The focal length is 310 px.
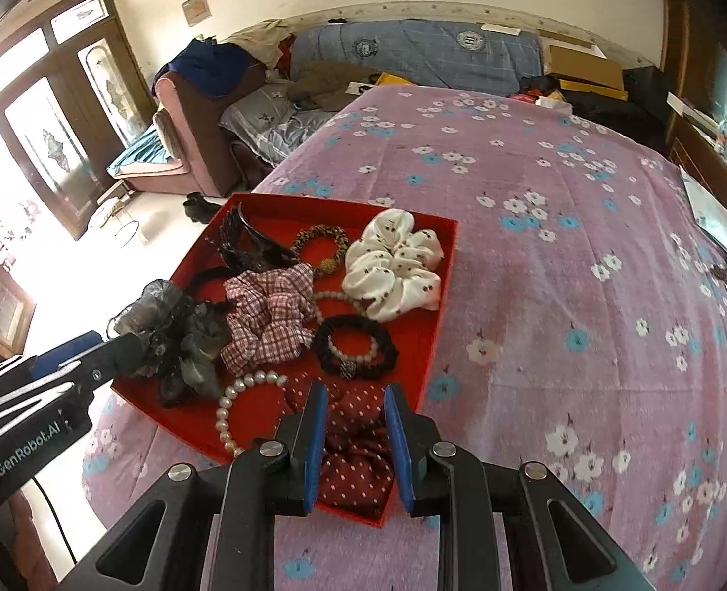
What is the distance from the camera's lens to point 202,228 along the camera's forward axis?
162.1cm

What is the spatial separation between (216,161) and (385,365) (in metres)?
1.794

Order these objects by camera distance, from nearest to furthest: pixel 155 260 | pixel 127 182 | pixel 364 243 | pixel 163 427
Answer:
pixel 163 427, pixel 364 243, pixel 155 260, pixel 127 182

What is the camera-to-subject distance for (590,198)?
30.2 centimetres

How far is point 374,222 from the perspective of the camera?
245mm

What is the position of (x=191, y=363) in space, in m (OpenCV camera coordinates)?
(-0.122, 0.047, 0.188)

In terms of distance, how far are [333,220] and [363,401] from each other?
181 mm

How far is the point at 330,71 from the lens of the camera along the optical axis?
4.451 ft

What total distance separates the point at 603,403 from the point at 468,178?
284 mm

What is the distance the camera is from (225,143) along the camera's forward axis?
149.2 centimetres

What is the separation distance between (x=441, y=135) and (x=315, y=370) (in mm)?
387

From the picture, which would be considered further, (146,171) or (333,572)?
(146,171)

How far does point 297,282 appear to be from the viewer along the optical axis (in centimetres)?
22.5

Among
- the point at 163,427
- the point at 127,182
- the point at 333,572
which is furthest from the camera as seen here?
the point at 127,182

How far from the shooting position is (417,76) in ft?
4.054

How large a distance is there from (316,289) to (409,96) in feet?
1.622

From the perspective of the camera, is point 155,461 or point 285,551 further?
point 155,461

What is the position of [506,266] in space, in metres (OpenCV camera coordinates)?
(0.130, -0.027, 0.255)

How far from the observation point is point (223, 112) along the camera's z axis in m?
1.356

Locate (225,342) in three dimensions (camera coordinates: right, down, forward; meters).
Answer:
(-0.105, 0.035, 0.212)

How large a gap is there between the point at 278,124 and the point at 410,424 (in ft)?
5.209

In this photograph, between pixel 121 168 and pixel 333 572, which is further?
pixel 121 168

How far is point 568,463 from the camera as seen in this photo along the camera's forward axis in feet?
0.502
